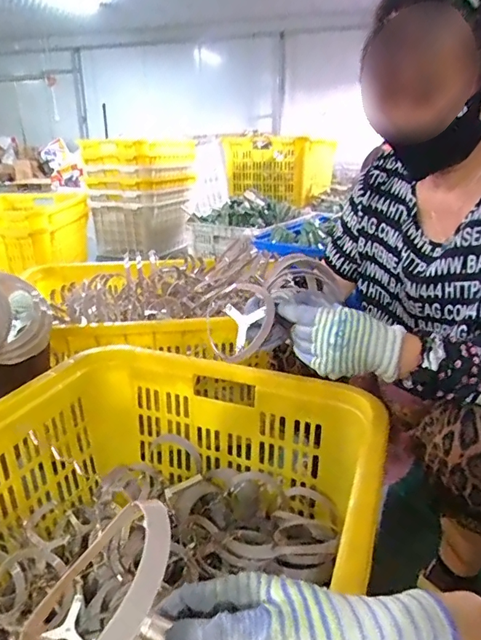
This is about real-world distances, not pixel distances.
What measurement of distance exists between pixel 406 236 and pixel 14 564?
811mm

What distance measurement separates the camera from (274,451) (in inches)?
34.78

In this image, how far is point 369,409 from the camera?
29.60 inches

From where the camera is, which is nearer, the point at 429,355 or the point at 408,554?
the point at 429,355

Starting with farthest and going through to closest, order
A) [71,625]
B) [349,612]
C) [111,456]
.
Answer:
1. [111,456]
2. [71,625]
3. [349,612]

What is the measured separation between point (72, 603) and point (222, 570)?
257mm

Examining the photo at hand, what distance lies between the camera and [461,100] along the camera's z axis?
55.5cm

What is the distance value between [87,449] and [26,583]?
279 mm

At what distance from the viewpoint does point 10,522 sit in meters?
0.759

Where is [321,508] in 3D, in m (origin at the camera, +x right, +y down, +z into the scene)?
(0.151, 0.353, 0.863)

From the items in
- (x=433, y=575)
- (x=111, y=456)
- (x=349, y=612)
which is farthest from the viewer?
(x=111, y=456)

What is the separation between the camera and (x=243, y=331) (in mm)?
675

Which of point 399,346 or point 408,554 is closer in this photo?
point 399,346

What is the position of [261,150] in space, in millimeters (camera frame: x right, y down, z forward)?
(129, -1031, 2805)

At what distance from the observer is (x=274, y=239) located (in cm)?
207.5

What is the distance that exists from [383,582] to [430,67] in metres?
0.974

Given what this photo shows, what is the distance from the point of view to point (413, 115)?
63.3 centimetres

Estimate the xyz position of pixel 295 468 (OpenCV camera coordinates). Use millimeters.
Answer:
(104, 281, 872)

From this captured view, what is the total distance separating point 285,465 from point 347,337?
1.372ft

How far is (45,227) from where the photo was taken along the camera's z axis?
7.834 feet

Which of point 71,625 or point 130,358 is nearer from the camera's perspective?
point 71,625

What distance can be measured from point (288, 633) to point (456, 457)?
45.0cm

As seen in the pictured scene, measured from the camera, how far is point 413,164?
2.372 ft
